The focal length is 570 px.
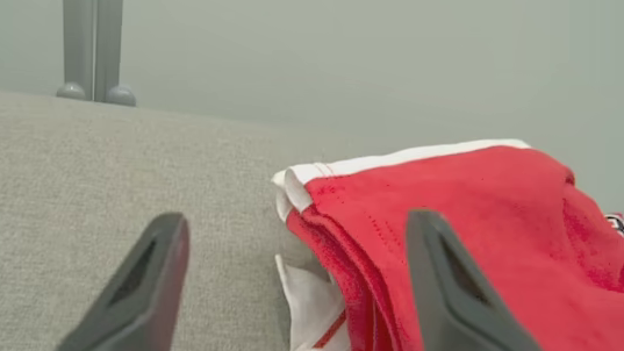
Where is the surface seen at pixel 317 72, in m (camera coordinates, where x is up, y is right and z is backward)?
(0.146, 0.009, -0.821)

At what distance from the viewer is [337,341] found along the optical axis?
253 millimetres

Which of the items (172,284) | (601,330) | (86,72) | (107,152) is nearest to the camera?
(172,284)

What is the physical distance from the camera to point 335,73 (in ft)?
2.714

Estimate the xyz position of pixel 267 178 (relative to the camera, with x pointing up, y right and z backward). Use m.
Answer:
(-0.002, -0.030, -0.388)

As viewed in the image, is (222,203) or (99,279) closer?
(99,279)

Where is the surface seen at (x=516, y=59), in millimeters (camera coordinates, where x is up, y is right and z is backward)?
(169, 299, -862)

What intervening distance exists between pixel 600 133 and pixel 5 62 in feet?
2.943

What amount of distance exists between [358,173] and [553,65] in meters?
0.720

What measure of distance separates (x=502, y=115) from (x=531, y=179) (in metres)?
0.658

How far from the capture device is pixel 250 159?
1.347 feet

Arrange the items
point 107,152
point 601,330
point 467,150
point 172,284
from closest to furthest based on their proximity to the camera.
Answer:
point 172,284 → point 601,330 → point 467,150 → point 107,152

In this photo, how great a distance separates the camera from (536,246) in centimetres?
27.1

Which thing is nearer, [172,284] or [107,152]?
[172,284]

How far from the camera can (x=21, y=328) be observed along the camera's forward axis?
23.2 centimetres

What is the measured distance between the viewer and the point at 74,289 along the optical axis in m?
0.257

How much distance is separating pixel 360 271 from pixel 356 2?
2.051 feet

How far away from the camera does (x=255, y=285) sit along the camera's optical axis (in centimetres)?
28.8

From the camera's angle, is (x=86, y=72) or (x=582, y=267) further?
(x=86, y=72)

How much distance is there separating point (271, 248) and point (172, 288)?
8.95 inches

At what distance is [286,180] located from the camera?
10.38 inches

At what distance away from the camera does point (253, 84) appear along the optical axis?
0.815 metres

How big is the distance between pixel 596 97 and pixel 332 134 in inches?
23.77
